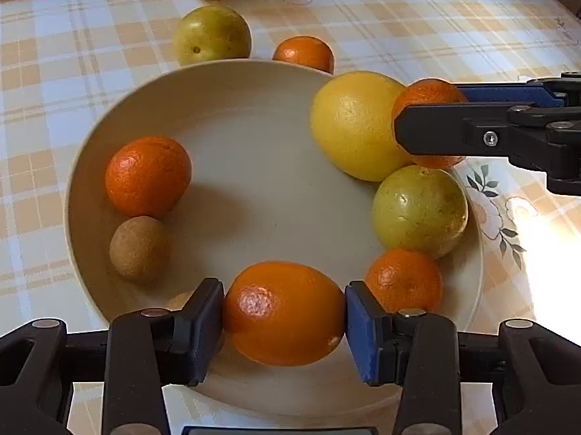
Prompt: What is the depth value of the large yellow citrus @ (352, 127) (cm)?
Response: 23.7 centimeters

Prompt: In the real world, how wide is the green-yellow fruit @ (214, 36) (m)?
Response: 0.044 meters

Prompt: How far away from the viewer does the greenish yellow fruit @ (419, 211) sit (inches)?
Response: 8.5 inches

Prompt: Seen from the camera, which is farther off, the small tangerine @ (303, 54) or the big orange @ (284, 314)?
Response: The small tangerine

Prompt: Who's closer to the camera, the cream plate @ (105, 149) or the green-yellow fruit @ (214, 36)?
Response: The cream plate

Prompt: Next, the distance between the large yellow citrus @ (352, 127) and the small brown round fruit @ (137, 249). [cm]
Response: 11.5 centimeters

